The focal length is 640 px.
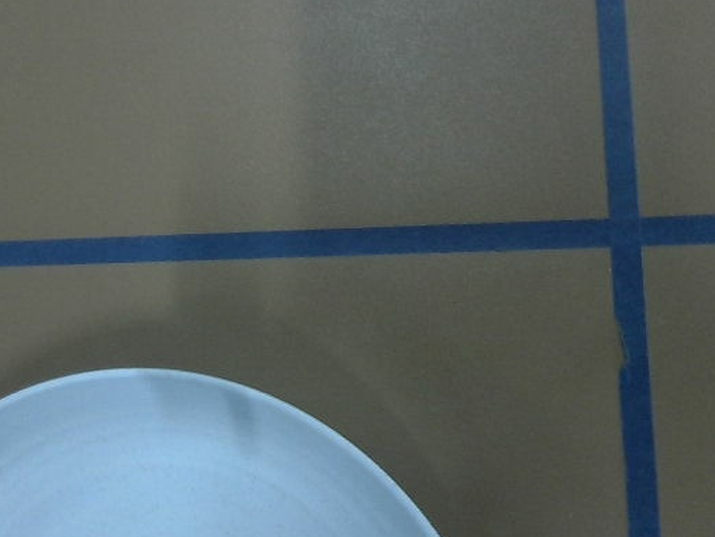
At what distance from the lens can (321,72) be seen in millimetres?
236

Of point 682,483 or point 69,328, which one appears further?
point 69,328

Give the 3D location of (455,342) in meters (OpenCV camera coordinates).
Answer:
(0.034, 0.026, 0.224)

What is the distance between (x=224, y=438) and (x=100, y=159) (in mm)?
115

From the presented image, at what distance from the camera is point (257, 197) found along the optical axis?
0.767 feet

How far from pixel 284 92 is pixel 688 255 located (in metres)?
0.153

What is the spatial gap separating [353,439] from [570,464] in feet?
0.240

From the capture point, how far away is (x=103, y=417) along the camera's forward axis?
0.709 ft

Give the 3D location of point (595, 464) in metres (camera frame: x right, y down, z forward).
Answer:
(0.079, 0.065, 0.217)

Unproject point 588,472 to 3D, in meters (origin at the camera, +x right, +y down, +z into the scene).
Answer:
(0.077, 0.068, 0.217)

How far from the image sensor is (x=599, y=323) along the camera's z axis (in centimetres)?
22.1

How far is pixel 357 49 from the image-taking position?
236mm

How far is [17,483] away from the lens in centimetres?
22.0

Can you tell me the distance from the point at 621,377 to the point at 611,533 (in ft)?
0.167

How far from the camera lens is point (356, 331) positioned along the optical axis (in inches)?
8.95

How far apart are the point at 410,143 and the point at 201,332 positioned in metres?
0.102

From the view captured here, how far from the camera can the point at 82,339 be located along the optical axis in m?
0.235

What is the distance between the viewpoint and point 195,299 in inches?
9.16
